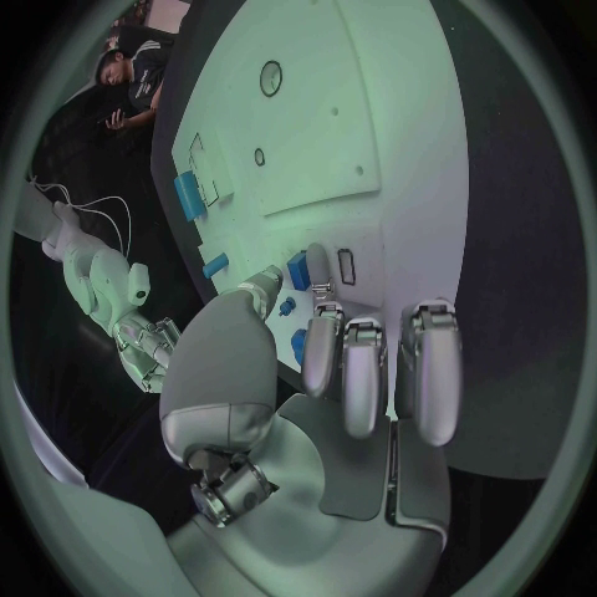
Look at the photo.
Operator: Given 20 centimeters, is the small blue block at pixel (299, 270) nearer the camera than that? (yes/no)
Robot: yes
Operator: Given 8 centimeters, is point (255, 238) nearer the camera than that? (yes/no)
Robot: no
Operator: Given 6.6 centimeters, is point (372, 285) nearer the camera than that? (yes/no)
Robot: no
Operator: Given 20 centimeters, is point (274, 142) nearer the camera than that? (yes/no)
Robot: yes
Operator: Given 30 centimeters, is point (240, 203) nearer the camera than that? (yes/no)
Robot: yes
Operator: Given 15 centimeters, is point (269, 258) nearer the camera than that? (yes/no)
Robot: no
